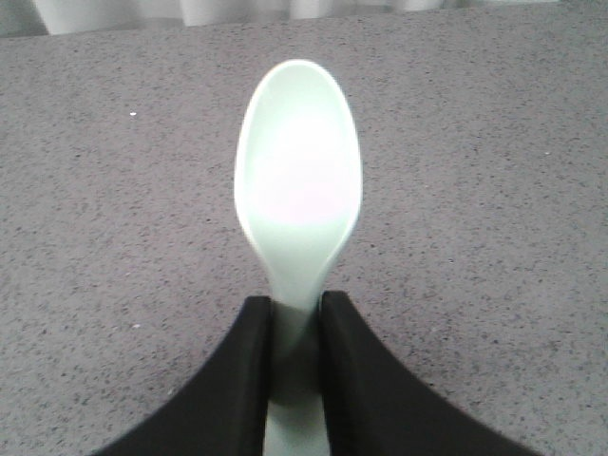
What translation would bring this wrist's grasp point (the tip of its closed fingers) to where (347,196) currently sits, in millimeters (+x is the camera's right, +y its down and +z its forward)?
(14, -33, 6)

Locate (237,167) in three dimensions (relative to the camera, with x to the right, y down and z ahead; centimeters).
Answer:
(-1.4, -1.1, 12.4)

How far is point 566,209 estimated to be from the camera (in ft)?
1.36

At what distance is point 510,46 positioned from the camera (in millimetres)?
512

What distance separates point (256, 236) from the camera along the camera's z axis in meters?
0.12

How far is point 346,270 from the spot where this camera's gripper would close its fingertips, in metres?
0.27

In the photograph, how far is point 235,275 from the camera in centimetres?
38.4

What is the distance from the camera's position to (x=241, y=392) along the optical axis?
7.5 cm

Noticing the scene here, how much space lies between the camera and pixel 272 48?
51.0cm

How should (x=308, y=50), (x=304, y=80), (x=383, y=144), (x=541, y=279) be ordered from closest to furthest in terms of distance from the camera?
1. (x=304, y=80)
2. (x=541, y=279)
3. (x=383, y=144)
4. (x=308, y=50)

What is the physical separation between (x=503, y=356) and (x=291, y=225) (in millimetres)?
299

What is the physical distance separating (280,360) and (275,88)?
7.1 cm

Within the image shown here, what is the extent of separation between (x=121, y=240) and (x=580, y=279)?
0.38 meters

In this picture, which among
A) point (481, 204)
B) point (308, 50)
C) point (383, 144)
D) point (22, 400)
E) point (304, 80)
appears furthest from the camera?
point (308, 50)

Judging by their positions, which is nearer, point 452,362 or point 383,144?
point 452,362

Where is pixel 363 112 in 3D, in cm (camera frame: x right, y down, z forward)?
(7.1, -9.5, 46.8)

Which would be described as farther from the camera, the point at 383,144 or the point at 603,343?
the point at 383,144

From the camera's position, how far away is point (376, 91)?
18.94 inches

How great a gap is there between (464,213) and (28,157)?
401mm

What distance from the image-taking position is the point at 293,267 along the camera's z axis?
11.6 centimetres

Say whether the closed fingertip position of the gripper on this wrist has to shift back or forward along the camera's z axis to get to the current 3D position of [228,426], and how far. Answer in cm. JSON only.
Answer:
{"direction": "back", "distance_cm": 5.5}

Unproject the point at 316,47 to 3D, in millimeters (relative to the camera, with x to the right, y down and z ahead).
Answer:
(27, -175, 512)

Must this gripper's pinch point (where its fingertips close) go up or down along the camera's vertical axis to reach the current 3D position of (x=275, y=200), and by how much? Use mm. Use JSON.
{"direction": "up", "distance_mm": 32}

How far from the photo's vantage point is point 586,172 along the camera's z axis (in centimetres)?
43.3

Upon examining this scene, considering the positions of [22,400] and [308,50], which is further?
[308,50]

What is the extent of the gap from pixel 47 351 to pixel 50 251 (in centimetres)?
8.4

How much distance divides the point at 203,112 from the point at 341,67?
15.3cm
